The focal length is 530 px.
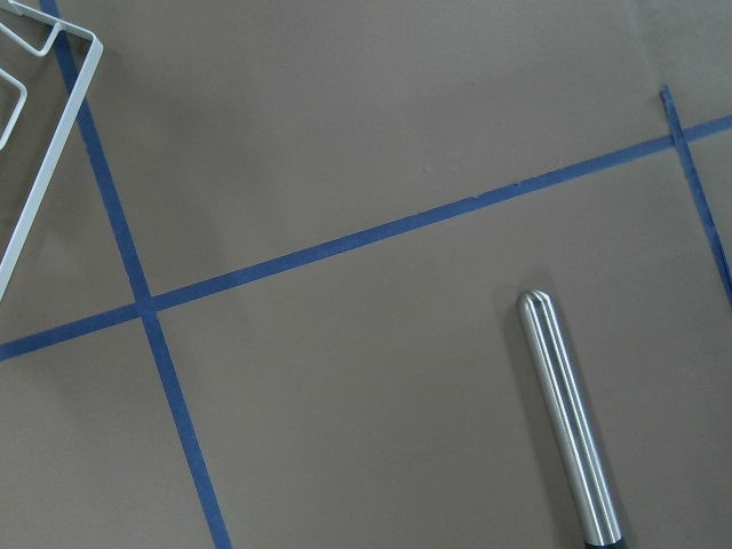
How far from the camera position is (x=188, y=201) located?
0.351 metres

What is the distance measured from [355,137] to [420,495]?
0.818ft

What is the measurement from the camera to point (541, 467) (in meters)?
0.374

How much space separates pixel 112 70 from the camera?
0.349 m

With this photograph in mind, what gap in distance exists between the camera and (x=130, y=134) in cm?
34.9

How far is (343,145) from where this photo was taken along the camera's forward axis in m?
0.367

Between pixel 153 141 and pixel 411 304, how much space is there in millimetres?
203

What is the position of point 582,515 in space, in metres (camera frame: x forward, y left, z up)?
(0.372, -0.151, -0.167)

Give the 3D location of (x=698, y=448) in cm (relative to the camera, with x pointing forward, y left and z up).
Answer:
(39.0, -24.4, -12.6)

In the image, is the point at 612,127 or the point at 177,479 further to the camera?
the point at 612,127

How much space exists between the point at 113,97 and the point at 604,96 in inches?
13.60

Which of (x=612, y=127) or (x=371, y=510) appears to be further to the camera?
(x=612, y=127)

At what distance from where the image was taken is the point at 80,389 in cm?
33.7

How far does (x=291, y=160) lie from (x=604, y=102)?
0.772ft

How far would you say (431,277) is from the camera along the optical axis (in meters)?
0.371

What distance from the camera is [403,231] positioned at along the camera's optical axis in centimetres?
37.0

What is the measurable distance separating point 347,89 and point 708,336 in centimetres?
32.1

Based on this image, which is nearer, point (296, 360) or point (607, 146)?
point (296, 360)

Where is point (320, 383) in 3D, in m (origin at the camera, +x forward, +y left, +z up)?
(0.357, 0.031, -0.071)

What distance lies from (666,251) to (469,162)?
16.2 centimetres

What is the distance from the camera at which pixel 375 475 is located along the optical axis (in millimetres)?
359
